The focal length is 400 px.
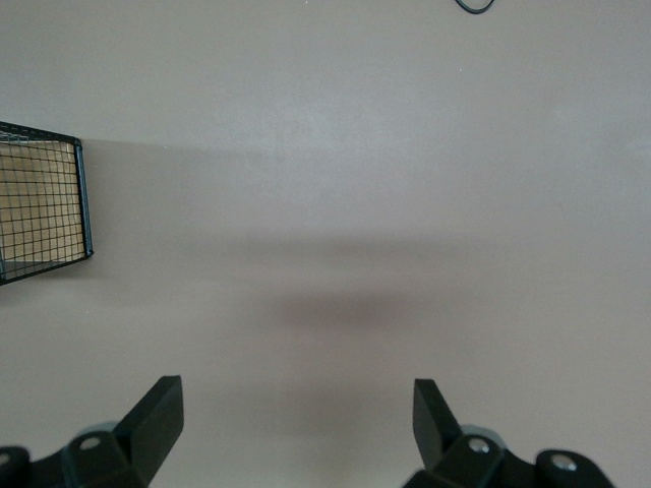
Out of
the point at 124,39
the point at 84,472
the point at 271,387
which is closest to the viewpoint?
the point at 84,472

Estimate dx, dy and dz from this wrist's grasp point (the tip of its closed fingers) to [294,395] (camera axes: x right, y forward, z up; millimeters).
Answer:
(-38, 402, -157)

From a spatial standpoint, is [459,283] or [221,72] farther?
[459,283]

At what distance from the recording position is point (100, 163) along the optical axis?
51.0cm

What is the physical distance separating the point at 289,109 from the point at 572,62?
0.364 meters

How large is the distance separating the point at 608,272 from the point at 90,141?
0.719 meters

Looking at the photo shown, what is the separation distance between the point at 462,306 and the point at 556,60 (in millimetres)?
340

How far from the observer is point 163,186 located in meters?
0.516

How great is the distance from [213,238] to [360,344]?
250 mm

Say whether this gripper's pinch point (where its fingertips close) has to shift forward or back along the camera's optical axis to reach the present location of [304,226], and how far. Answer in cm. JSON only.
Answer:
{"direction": "forward", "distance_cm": 36.2}

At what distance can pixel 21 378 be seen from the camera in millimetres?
557

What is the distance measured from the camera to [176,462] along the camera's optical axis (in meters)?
0.582

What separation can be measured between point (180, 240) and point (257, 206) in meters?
0.114

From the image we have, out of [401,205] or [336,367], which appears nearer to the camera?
[401,205]

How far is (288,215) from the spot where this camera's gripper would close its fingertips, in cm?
37.6

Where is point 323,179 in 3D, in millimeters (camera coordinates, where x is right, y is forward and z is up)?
(-5, 517, 87)

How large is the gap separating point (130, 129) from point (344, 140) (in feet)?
0.904

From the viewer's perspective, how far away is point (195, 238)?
1.731ft

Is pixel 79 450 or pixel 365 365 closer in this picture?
pixel 79 450

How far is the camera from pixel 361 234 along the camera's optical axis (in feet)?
1.735

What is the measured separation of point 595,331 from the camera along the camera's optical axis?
554 mm

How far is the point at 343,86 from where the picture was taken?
498mm

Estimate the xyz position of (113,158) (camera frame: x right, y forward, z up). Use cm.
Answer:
(-28.0, 50.9, 11.4)

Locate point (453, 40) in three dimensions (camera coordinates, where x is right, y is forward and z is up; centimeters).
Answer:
(15.7, 49.0, 25.8)

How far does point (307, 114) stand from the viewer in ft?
1.649

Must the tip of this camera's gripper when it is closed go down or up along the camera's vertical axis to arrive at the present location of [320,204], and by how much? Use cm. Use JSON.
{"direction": "up", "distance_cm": 11.4}

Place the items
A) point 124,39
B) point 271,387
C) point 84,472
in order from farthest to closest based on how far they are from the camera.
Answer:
point 271,387 → point 124,39 → point 84,472
